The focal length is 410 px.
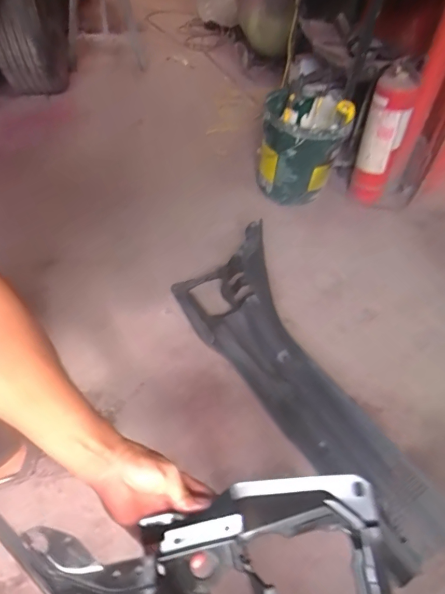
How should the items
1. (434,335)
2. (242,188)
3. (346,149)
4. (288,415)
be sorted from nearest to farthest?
(288,415) < (434,335) < (346,149) < (242,188)

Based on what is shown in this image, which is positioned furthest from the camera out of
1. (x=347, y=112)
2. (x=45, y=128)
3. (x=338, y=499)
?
(x=45, y=128)

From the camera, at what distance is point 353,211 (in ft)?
5.018

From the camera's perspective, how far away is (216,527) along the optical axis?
1.377 ft

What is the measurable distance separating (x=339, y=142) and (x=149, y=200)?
912 mm

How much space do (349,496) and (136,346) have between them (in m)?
0.742

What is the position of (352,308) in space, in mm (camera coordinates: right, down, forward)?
(388, 33, 1238)

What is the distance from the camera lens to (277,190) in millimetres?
1475

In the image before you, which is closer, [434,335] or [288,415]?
[288,415]

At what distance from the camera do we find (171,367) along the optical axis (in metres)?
1.042

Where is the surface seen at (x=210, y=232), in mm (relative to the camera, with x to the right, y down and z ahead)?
(-47, -259, 1677)

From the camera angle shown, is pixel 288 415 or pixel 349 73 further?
pixel 349 73

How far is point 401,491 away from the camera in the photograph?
76.1cm

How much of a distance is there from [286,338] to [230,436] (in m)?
0.261

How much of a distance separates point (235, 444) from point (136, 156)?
155.6cm

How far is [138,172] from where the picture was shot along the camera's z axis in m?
1.976

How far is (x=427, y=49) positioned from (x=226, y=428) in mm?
1221

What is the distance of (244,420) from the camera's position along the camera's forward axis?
943 millimetres

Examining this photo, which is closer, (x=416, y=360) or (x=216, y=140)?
(x=416, y=360)

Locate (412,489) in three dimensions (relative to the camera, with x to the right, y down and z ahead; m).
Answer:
(0.346, 0.351, 0.757)

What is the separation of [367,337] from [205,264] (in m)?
0.684

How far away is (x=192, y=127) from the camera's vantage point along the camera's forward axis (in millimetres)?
2060

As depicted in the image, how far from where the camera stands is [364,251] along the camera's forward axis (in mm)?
1363
